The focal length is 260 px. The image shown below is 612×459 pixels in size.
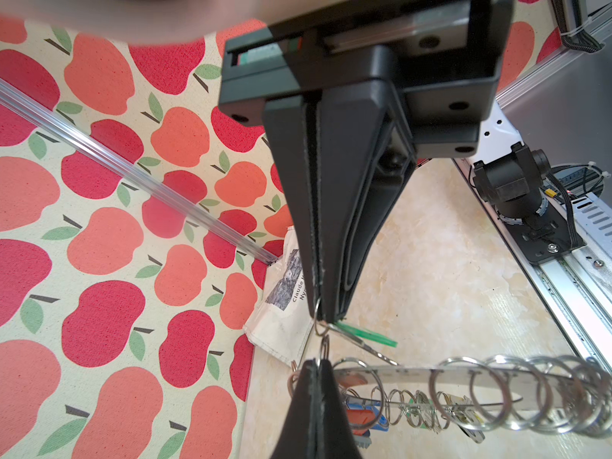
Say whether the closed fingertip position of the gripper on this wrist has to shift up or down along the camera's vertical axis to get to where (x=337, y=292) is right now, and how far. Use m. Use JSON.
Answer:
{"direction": "up", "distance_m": 0.027}

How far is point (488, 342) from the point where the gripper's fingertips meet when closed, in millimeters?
415

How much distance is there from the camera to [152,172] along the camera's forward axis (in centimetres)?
81.5

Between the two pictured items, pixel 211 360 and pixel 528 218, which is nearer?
pixel 528 218

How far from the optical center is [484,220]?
0.477m

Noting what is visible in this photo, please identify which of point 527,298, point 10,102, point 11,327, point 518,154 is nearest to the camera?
point 518,154

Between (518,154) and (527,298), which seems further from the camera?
(527,298)

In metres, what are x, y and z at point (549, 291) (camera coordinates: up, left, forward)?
(-0.084, -0.354, 0.361)

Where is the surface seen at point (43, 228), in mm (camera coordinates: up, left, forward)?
(4, 606, 618)

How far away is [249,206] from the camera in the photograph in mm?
891

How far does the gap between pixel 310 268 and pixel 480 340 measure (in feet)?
1.401

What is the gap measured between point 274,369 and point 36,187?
719 millimetres

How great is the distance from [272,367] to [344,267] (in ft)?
2.305

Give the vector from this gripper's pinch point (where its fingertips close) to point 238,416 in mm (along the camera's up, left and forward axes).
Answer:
(-431, 187, 628)

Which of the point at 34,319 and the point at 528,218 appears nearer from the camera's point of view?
the point at 528,218

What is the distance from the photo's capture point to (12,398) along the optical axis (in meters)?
0.482

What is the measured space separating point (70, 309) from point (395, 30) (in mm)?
780

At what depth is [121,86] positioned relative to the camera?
25.18 inches

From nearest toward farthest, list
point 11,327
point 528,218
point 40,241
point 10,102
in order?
point 528,218 < point 11,327 < point 40,241 < point 10,102

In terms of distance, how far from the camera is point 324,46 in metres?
0.083

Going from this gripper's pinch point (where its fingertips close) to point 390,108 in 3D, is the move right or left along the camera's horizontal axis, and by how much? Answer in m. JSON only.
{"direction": "right", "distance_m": 0.023}

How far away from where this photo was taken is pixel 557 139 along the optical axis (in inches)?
17.69

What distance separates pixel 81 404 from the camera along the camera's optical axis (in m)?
0.534

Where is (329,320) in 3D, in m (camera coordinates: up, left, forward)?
(-0.034, -0.009, 0.102)

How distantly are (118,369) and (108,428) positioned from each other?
0.103m

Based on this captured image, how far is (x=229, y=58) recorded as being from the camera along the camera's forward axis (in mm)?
104

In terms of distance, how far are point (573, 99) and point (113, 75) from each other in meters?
0.986
